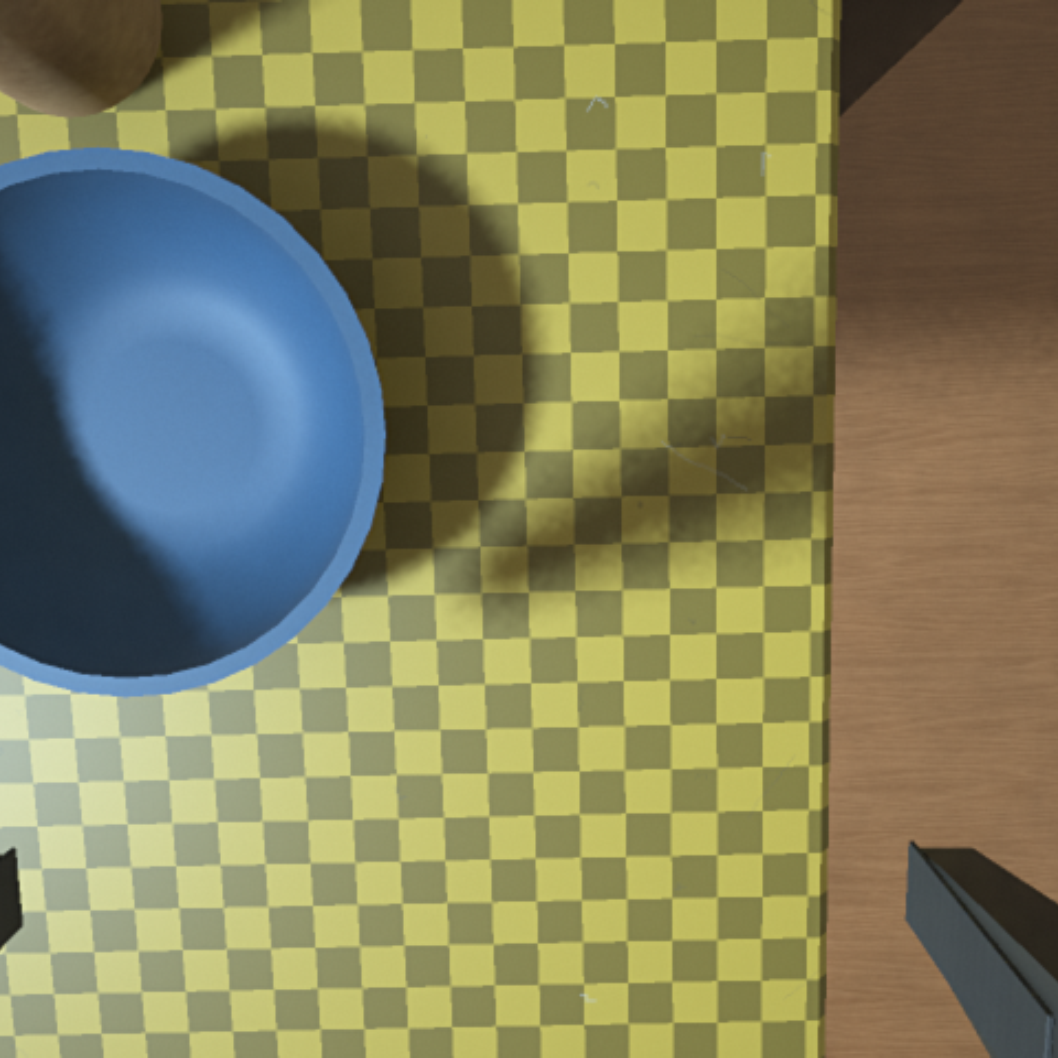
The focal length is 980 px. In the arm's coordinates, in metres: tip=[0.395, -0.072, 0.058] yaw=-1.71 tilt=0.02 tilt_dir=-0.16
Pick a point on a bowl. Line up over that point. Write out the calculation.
Bowl: at (111, 422)
Spot straight below the gripper: (490, 706)
Gap right in the picture ≈ -0.064 m
Gap up in the picture ≈ 0.053 m
Picture right, in the arm's axes = (cos(yaw), sin(yaw)) = (cos(-1.71), sin(-1.71)) = (-0.139, -0.990)
Picture up, in the arm's axes = (-sin(yaw), cos(yaw)) = (0.990, -0.139)
Move = gap right × picture right + gap up × picture up = -0.064 × (-0.139, -0.990) + 0.053 × (0.990, -0.139) = (0.061, 0.056) m
Goal = tip + move = (0.395, -0.072) + (0.061, 0.056) = (0.456, -0.016) m
Length of the move = √(0.061² + 0.056²) = 0.083 m
Lined up before the move (within 0.02 m)? 0.083 ≥ 0.02, so no
